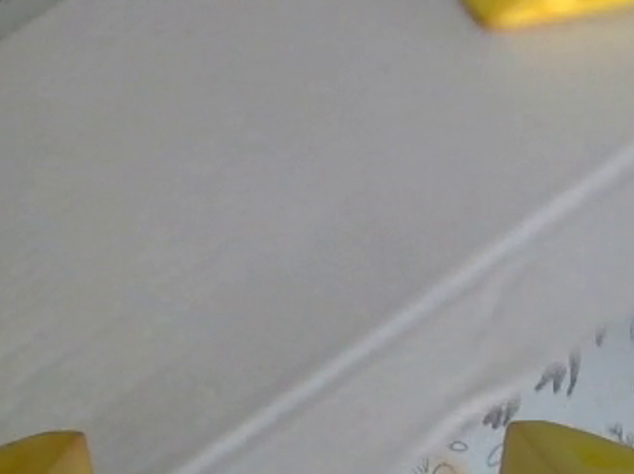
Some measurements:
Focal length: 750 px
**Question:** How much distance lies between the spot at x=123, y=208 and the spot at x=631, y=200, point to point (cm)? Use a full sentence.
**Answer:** Measured point to point, the spot at x=123, y=208 and the spot at x=631, y=200 are 11.3 cm apart.

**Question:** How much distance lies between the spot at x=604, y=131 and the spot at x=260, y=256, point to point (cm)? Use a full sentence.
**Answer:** Measured point to point, the spot at x=604, y=131 and the spot at x=260, y=256 are 8.2 cm apart.

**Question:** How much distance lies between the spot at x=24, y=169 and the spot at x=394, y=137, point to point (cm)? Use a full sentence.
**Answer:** Measured point to point, the spot at x=24, y=169 and the spot at x=394, y=137 are 9.1 cm apart.

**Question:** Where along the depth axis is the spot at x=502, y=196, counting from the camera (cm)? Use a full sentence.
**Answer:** The distance between the camera and the spot at x=502, y=196 comes out to 16.5 cm.

